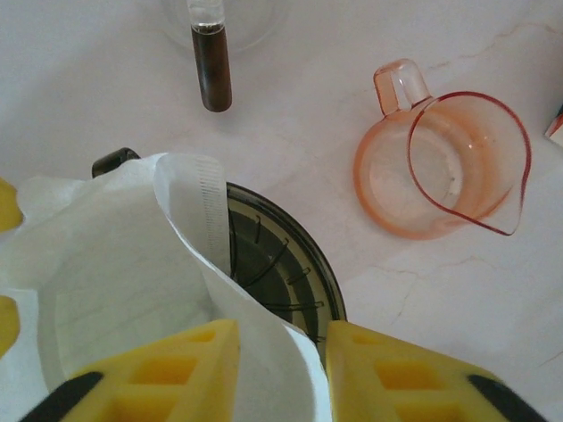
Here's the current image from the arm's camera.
Camera distance of the spot at (393, 252)?
Options: 0.29 m | 0.14 m
Answer: 0.29 m
What's the depth to the spot at (93, 355)?
Options: 0.16 m | 0.11 m | 0.08 m | 0.23 m
Answer: 0.11 m
Between the spot at (97, 169) and the spot at (235, 169), how far is it?
Options: 0.16 m | 0.11 m
Answer: 0.16 m
